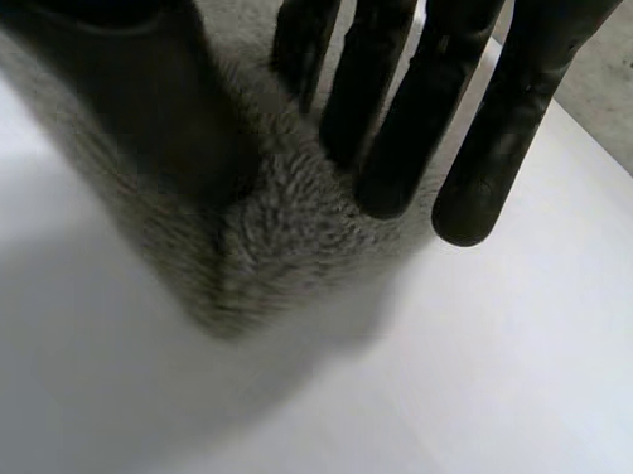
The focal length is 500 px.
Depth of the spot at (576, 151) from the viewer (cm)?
48.3 centimetres
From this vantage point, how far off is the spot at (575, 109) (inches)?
22.7 inches
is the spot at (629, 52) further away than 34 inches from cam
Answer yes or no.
no
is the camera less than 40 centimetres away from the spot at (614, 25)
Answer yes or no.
no
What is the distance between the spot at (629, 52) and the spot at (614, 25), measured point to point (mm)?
33 millimetres
